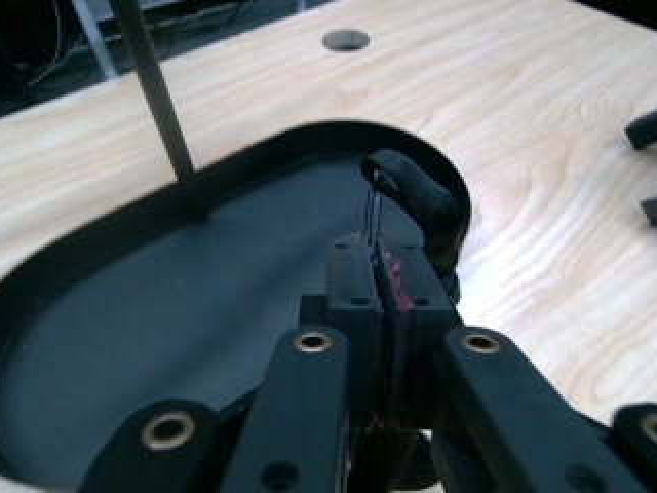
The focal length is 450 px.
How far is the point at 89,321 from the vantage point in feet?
0.83

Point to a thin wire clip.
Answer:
(374, 210)

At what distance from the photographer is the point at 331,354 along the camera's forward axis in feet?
0.22

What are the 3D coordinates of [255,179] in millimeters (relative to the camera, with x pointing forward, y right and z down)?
(322, -53, -48)

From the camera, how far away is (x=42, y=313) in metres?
0.26

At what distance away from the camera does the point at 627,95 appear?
0.38 meters

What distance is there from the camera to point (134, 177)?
0.34 meters

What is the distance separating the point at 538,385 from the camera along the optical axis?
0.199 ft

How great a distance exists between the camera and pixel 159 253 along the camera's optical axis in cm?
28.4

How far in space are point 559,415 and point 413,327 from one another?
0.091 feet

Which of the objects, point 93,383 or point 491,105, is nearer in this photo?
point 93,383

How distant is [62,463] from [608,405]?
266 mm

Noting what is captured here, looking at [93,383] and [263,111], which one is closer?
[93,383]

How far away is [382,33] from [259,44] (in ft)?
0.43

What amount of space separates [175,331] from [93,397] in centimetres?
5.1

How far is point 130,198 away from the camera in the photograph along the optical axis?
322mm

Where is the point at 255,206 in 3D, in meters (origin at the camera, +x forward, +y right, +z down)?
(0.309, -0.051, -0.028)

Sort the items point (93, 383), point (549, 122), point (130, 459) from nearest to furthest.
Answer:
point (130, 459), point (93, 383), point (549, 122)
